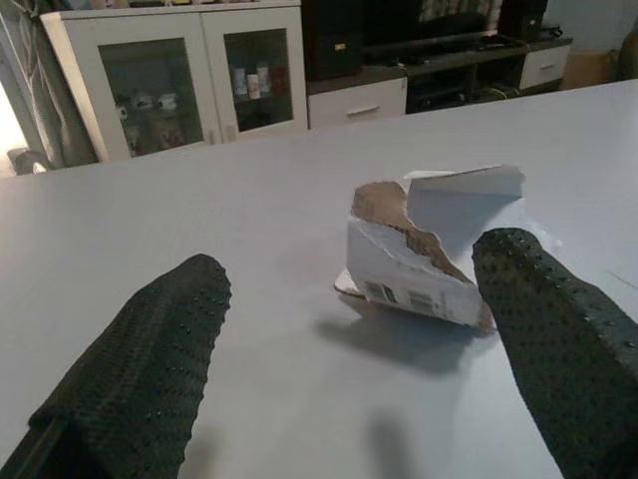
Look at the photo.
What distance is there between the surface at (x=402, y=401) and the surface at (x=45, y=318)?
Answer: 21.0 centimetres
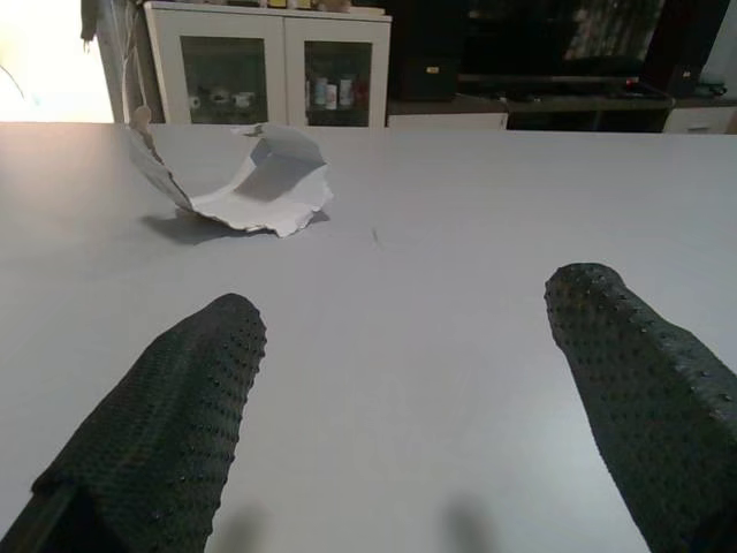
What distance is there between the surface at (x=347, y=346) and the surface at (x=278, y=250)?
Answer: 12.2 centimetres
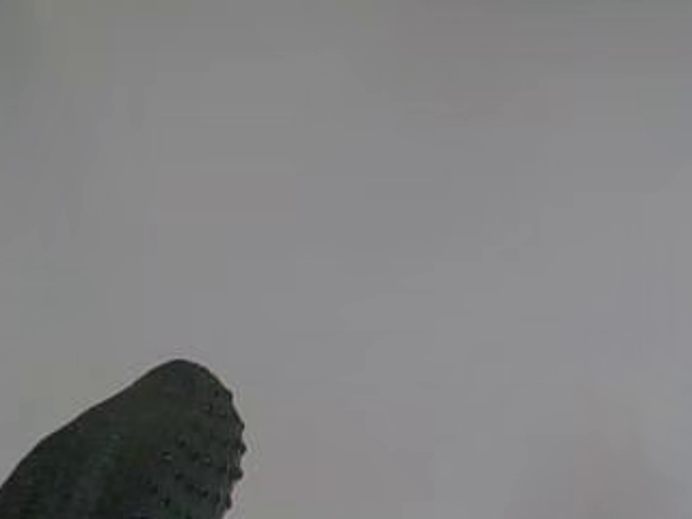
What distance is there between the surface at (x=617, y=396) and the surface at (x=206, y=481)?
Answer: 11.8 centimetres
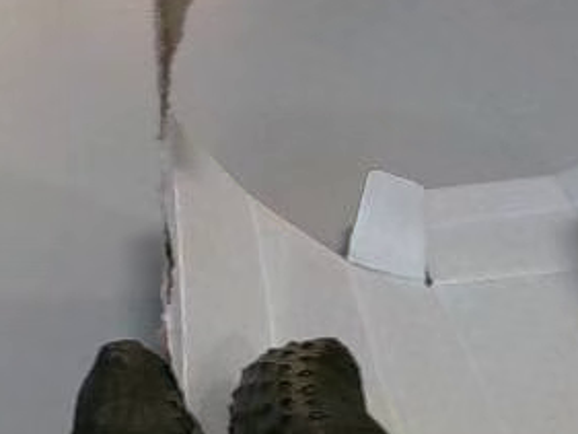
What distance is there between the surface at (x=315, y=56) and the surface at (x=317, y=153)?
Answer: 5.5 centimetres
